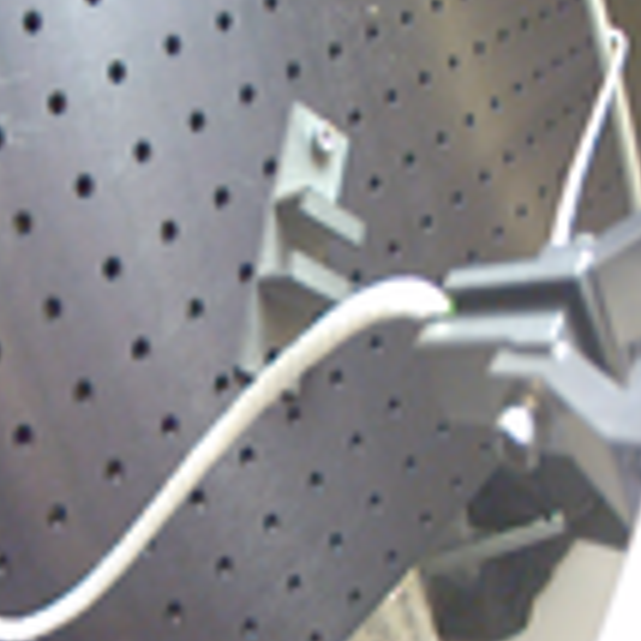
Give a pixel on a grey clip, and its distance along the optical axis in cm. (314, 206), 23.8cm
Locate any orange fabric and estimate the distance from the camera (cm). no orange fabric in view
How far does the camera sit from the surface at (2, 74)? 19.5cm
